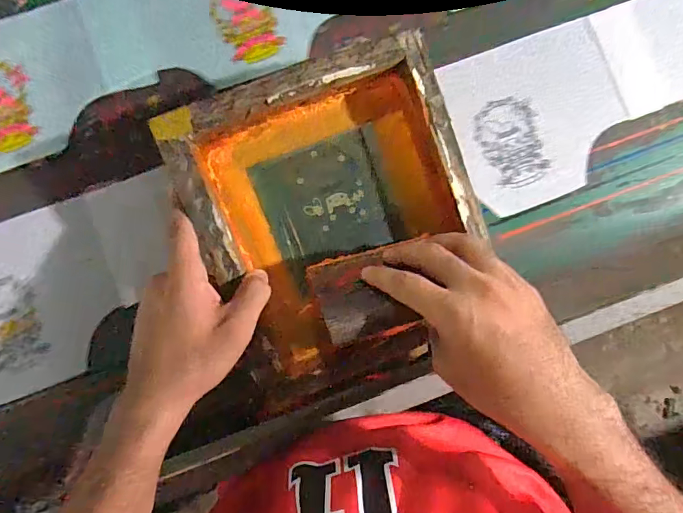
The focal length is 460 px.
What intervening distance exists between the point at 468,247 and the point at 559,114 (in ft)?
0.68

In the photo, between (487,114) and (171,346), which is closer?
(171,346)

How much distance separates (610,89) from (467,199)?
0.20 m

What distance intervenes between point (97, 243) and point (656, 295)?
531 mm

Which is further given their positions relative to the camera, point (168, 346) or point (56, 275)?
point (56, 275)

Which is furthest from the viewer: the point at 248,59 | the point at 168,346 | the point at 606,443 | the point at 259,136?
the point at 248,59

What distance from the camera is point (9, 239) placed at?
1.372ft

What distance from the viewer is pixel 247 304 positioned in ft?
1.15

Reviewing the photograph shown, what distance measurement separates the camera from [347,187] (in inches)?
16.22

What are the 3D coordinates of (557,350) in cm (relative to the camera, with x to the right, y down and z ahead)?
(13.5, 5.8, 28.9)

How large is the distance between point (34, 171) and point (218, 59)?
0.20 meters

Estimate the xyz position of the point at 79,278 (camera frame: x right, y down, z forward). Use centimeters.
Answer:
(-24.0, 2.0, 42.4)

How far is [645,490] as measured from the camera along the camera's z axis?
276 mm

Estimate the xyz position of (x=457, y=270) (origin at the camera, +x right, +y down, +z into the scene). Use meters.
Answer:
(0.076, 0.009, 0.305)

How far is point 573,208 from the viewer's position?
439 millimetres

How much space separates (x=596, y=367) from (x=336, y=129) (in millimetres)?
1305

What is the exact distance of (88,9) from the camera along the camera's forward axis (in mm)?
436

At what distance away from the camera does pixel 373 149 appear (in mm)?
410

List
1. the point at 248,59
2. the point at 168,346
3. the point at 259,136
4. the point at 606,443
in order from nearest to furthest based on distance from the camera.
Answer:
1. the point at 606,443
2. the point at 168,346
3. the point at 259,136
4. the point at 248,59

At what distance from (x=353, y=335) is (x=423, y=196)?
0.516ft

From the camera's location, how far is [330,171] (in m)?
0.41

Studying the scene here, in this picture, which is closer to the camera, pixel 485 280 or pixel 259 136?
pixel 485 280

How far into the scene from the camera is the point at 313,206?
1.342 ft
